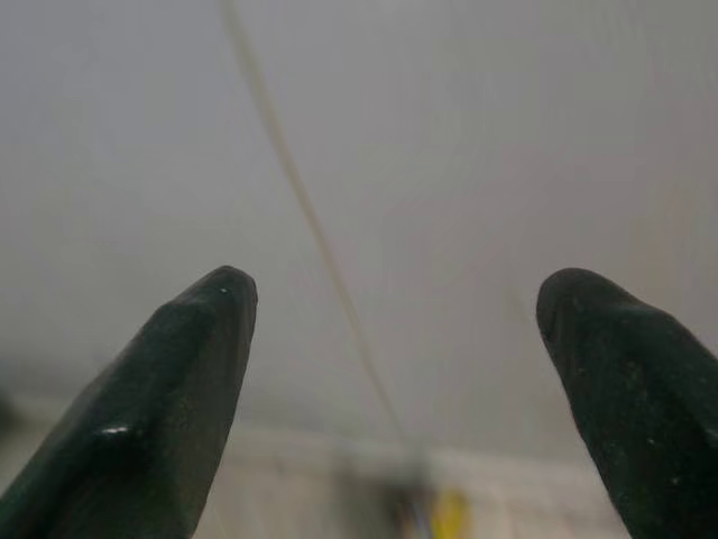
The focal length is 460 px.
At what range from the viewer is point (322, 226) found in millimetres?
280

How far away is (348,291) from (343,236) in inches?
2.19

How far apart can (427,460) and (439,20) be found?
50.4cm

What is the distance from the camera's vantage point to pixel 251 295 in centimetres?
9.4

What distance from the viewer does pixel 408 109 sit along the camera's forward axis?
21.0cm

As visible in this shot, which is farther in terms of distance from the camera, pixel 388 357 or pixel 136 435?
pixel 388 357

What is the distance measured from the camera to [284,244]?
0.983 feet

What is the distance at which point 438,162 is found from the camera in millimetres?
229

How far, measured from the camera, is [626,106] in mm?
188

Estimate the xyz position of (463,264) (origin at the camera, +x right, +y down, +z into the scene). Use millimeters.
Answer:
(64, 1, 280)

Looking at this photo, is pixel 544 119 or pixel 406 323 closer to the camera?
pixel 544 119

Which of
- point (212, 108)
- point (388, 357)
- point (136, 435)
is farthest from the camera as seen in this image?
point (388, 357)

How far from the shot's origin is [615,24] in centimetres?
16.7

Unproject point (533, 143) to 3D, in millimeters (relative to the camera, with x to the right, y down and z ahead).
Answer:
(81, -56, 209)

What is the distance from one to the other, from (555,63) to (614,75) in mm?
23

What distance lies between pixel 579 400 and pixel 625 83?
0.505ft

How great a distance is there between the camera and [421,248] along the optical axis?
27.8cm

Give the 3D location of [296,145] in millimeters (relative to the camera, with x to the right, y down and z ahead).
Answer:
(-33, -62, 238)

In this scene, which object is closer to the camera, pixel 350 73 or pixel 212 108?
pixel 350 73

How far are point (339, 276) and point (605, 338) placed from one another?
0.812 ft

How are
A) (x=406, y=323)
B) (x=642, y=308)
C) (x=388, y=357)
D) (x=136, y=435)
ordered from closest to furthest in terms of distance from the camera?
(x=136, y=435)
(x=642, y=308)
(x=406, y=323)
(x=388, y=357)

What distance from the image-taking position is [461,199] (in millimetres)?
242

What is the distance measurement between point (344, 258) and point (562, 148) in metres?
0.147
